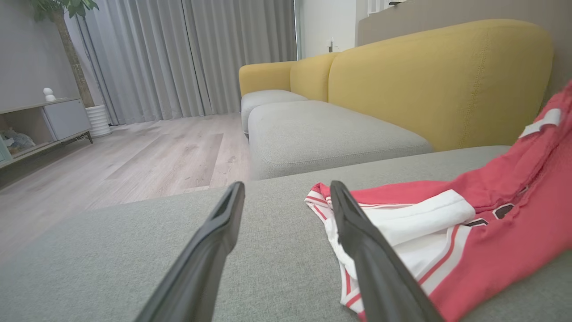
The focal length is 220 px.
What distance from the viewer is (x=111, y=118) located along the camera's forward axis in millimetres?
3156

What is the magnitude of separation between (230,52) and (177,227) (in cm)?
343.9

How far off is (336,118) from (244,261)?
2.475ft

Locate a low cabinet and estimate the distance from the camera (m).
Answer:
[44, 120], 1.755 m

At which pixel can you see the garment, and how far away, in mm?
(468,232), 208 mm

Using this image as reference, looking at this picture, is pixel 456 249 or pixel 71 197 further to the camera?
pixel 71 197

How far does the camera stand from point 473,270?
0.588 feet

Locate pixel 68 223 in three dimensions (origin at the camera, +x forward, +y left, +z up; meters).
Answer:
(0.347, 0.362, -0.088)

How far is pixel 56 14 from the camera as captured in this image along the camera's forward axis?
2081mm

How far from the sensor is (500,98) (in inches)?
22.73

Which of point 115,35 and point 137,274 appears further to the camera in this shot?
point 115,35

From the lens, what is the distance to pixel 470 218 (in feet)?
0.723

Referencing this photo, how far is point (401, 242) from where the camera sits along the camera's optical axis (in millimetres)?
211

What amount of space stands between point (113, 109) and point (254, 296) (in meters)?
3.980

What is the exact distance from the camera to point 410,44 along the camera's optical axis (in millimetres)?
794

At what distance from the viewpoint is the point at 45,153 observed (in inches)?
81.40

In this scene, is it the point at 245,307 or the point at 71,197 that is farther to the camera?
the point at 71,197

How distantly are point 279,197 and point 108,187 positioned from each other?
1423mm

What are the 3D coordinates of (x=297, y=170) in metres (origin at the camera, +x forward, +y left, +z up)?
(0.583, -0.032, 0.002)
